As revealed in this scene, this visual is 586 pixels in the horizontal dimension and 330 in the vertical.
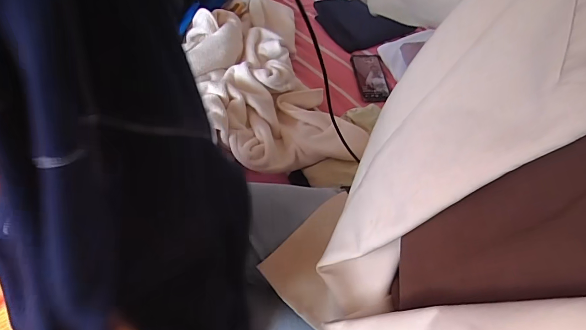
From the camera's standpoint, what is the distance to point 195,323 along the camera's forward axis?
1.231ft

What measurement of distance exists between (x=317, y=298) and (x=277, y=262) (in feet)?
0.22

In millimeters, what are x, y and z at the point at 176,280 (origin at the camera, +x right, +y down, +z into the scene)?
(-116, 115, 361)

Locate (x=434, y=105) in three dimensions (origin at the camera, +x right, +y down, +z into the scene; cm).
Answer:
(10.1, -4.3, 25.8)

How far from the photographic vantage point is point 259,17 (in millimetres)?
1029

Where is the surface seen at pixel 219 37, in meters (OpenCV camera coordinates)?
(-0.161, -0.279, 0.793)

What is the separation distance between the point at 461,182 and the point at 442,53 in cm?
9.2

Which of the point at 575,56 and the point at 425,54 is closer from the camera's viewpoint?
the point at 575,56

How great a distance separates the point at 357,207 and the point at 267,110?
442mm

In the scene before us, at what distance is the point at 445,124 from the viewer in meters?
0.25

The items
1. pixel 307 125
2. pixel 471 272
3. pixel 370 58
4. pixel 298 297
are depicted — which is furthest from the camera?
pixel 370 58

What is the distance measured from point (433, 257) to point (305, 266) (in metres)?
0.23

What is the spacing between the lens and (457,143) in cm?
23.4

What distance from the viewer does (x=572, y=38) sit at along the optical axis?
180 mm

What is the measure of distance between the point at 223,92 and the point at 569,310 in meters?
0.64

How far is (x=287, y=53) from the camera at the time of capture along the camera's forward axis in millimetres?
864

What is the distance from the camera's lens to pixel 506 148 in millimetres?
201

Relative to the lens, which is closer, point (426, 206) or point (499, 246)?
point (499, 246)

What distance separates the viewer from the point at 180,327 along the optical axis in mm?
361

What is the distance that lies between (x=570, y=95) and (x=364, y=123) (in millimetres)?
593

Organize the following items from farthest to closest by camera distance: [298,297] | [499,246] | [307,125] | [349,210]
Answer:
[307,125] → [298,297] → [349,210] → [499,246]

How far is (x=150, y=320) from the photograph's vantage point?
13.34 inches

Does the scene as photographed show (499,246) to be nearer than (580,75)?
No
